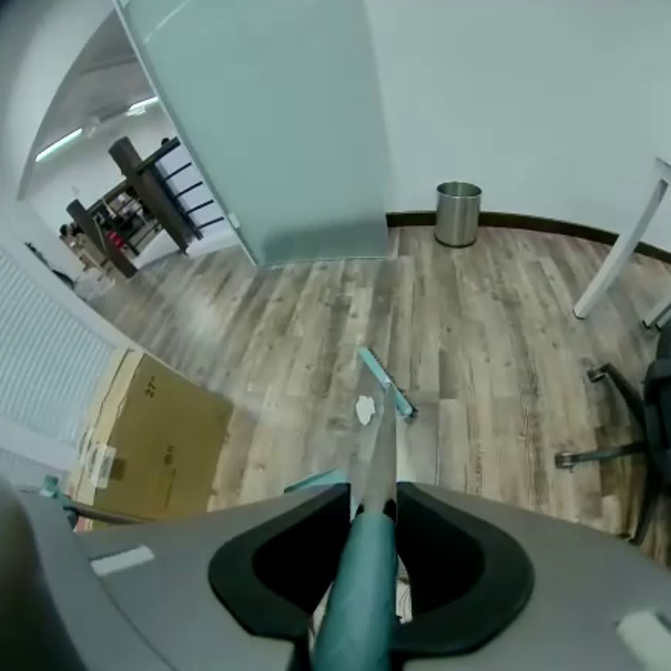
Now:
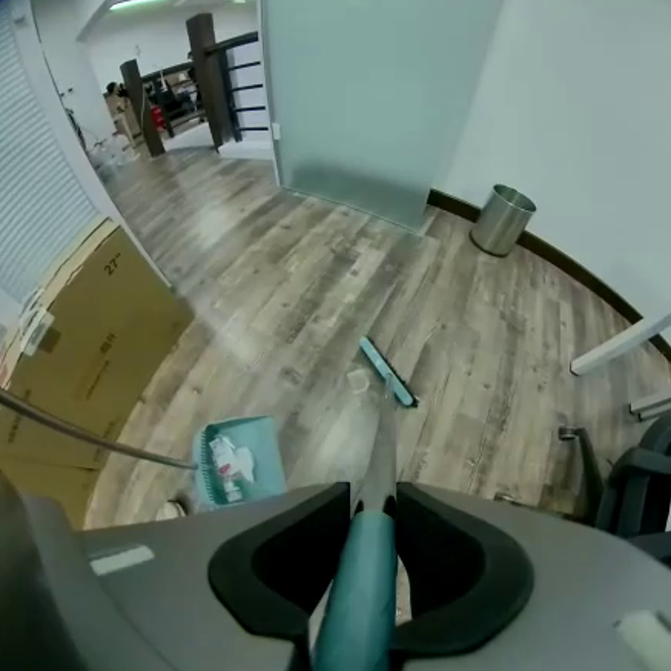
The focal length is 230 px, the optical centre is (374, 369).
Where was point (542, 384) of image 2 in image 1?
[556, 341]
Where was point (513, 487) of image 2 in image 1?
[568, 442]
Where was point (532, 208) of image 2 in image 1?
[477, 191]
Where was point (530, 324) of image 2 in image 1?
[522, 292]
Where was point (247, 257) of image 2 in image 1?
[258, 337]
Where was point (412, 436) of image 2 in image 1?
[461, 435]
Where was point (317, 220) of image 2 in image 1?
[302, 283]
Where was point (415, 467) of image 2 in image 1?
[475, 460]
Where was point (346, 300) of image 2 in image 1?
[357, 341]
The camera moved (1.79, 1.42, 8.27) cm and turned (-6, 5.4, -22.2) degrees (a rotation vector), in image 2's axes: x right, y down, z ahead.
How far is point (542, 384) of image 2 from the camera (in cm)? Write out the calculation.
In image 1: (556, 341)
Lens distortion: too large to triangulate
Estimated depth ≈ 80.8 cm
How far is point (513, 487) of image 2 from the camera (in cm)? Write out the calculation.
In image 1: (568, 442)
Lens distortion: too large to triangulate
Estimated depth ≈ 65.1 cm
